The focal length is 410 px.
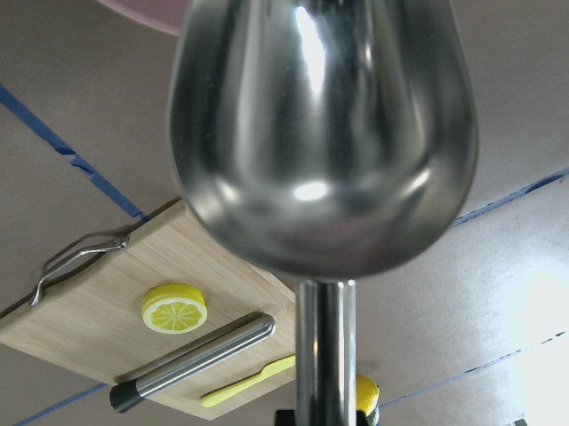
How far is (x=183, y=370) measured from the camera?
447mm

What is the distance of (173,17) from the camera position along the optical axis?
167 mm

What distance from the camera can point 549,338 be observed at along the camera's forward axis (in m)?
0.68

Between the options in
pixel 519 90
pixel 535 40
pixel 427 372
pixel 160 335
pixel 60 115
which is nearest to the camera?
pixel 60 115

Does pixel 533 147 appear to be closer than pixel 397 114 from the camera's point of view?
No

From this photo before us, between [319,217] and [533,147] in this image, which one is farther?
[533,147]

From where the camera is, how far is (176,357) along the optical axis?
457mm

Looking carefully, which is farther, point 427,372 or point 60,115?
point 427,372

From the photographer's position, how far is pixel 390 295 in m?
0.50

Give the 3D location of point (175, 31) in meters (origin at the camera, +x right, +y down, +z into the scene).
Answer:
(-0.045, -0.074, 0.168)

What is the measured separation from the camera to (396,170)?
11.3cm

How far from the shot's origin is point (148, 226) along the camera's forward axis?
1.126 ft

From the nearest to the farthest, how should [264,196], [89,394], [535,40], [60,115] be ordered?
[264,196] → [60,115] → [535,40] → [89,394]

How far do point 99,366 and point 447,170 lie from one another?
0.45 metres

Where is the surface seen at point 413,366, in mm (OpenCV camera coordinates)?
(201, 243, 645)

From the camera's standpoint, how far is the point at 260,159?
10.4 centimetres

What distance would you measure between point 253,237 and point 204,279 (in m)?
0.29

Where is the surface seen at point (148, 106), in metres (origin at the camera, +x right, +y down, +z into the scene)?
(-0.095, -0.073, 0.284)

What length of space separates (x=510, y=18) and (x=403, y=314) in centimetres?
36.5

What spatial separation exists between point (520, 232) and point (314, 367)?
44.9 cm

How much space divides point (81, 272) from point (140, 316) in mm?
76

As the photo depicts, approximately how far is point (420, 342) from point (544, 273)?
0.19m

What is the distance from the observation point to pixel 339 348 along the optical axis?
0.10 m
